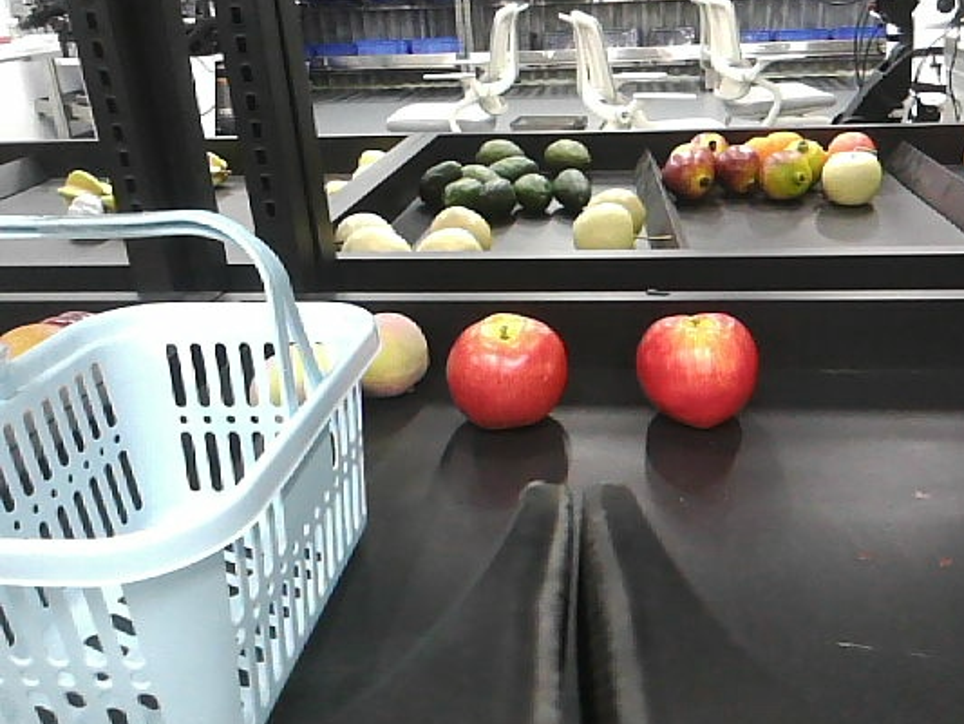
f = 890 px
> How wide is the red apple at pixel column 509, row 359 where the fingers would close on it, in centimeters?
About 9.5 cm.
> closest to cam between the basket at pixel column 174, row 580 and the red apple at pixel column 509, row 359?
The basket.
